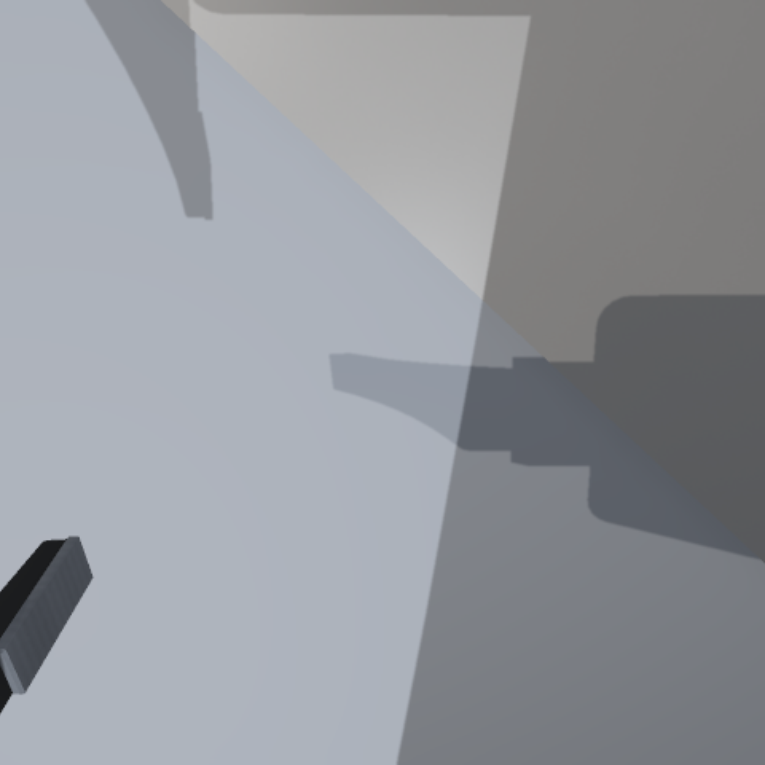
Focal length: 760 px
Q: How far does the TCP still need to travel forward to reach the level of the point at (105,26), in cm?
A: It's 6.3 cm.
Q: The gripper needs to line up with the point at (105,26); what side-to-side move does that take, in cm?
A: Estimate: 6.3 cm left.
